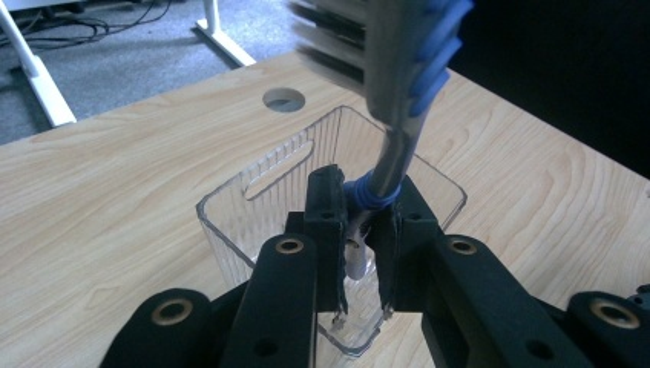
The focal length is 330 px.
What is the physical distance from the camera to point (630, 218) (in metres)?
0.335

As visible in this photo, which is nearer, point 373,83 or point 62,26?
point 373,83

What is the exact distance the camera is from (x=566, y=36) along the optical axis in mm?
1002

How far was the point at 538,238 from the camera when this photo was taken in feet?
0.991

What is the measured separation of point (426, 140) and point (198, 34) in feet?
5.657

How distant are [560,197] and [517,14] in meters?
1.009

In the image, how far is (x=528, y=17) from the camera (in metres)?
1.061

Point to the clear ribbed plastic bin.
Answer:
(269, 190)

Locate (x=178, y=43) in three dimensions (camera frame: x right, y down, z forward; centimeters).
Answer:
(-73.0, -70.1, 164.9)

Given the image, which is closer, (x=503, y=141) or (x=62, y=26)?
(x=503, y=141)

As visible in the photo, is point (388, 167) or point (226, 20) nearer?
point (388, 167)

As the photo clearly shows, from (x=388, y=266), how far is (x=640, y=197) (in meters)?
0.427

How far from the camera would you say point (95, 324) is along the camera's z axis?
0.692ft

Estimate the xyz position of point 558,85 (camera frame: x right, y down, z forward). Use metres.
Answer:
(0.752, -0.319, 1.062)

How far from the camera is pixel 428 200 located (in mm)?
195

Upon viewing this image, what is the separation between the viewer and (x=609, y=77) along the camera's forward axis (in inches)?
37.77

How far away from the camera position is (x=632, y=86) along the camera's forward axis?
928mm

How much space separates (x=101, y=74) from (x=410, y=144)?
68.08 inches
